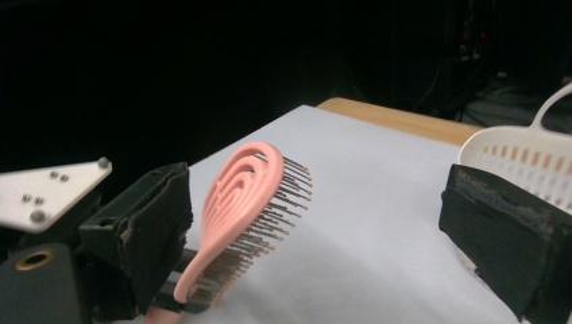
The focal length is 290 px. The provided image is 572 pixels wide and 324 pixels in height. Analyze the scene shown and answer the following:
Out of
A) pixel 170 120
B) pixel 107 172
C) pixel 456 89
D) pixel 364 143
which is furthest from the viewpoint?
pixel 456 89

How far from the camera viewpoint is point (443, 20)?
1368 mm

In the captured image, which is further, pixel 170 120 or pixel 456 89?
pixel 456 89

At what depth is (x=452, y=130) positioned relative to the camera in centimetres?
49.0

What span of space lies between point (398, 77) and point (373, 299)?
1547 mm

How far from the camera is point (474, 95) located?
1.738 meters

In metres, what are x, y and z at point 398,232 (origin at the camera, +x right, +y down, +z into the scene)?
(0.123, 0.078, 0.319)

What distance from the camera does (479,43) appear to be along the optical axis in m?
1.664

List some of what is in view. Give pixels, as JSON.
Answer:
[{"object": "brush", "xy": [236, 196]}]

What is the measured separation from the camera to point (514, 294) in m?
0.068

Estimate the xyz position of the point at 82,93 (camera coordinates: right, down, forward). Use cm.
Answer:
(-56.0, -18.7, 80.5)

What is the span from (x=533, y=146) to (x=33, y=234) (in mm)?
385

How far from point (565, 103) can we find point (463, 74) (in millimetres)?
526

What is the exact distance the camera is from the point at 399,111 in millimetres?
581

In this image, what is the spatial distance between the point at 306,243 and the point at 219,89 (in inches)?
33.53

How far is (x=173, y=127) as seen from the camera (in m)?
0.984

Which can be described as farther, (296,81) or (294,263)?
(296,81)

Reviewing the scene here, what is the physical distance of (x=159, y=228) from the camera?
0.241 feet
